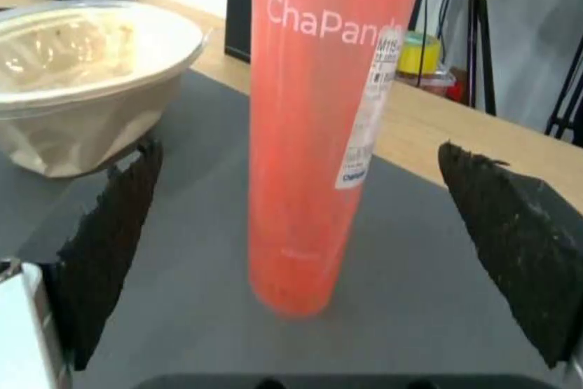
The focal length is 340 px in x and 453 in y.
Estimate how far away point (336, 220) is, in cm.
16.9
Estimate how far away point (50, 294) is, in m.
0.071
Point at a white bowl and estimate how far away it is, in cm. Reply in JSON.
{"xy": [100, 66], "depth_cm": 31.6}
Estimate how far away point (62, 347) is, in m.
0.074
